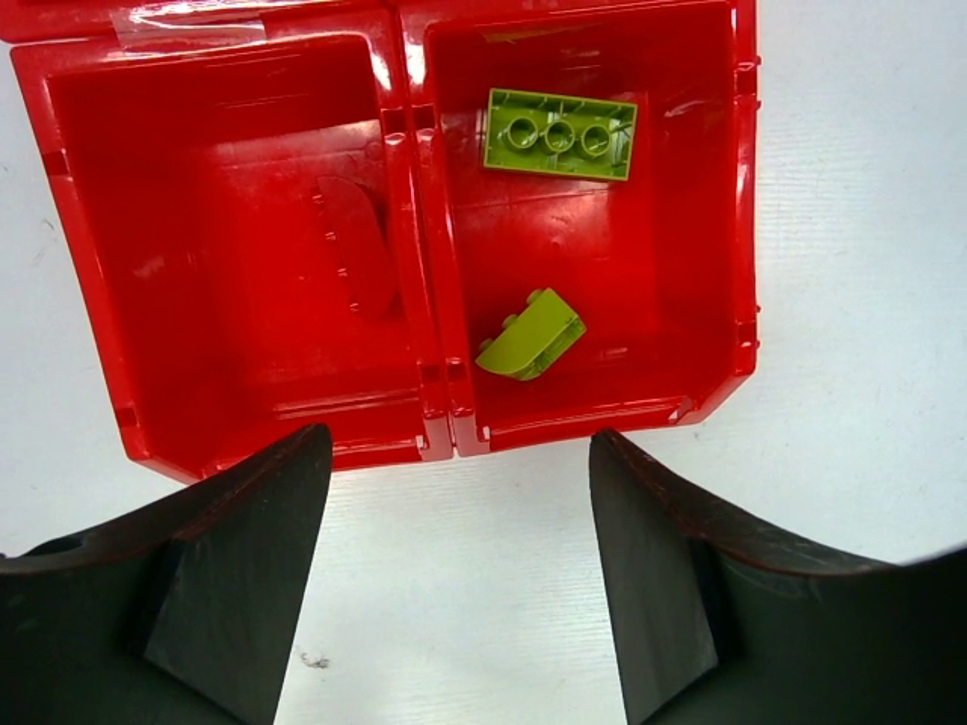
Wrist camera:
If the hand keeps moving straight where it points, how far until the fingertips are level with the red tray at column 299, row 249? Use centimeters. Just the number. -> 13.6
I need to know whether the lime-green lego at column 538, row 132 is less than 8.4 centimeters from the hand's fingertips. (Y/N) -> N
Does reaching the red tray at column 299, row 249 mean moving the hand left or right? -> left
